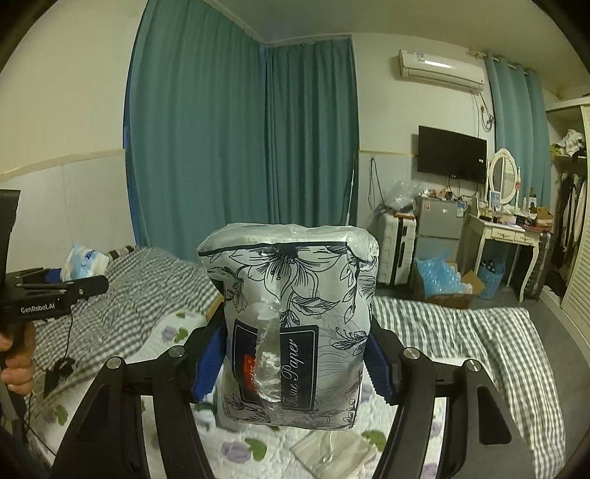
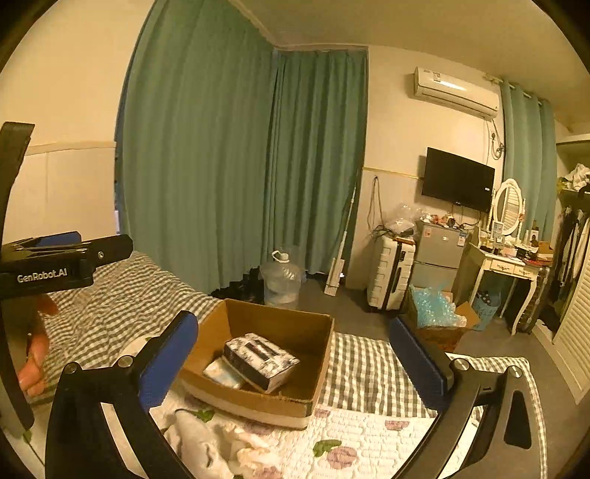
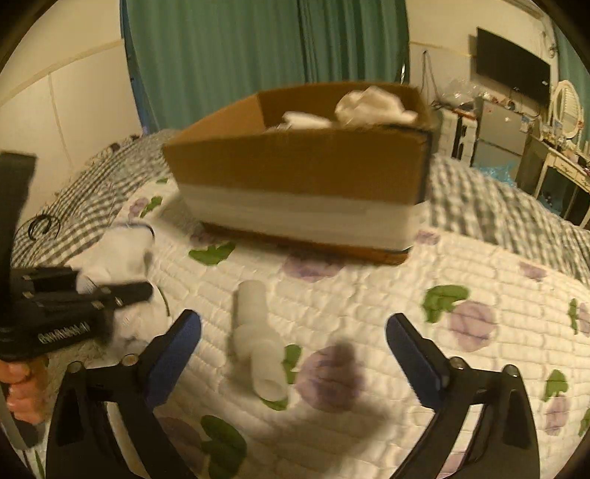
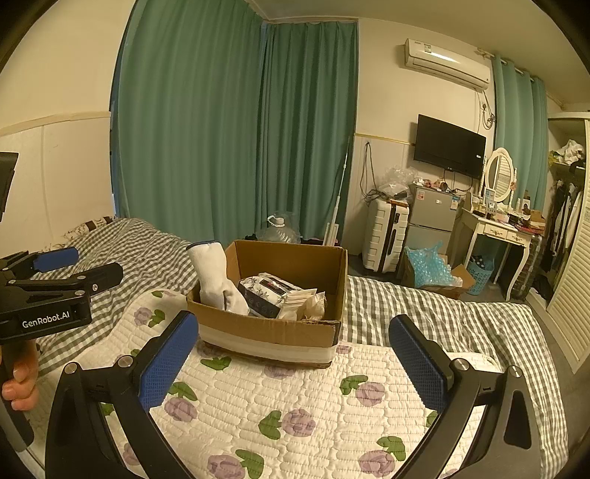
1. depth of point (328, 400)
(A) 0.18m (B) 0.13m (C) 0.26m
C
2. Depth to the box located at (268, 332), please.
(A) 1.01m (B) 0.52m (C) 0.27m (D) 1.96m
C
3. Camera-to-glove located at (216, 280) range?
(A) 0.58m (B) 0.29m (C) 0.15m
B
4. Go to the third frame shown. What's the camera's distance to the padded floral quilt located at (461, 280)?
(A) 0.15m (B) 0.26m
A
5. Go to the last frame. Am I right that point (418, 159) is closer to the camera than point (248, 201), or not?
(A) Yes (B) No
A
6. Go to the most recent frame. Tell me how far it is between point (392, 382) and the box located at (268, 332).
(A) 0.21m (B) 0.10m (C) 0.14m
A
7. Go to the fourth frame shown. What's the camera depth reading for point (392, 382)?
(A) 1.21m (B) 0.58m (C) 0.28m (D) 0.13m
C
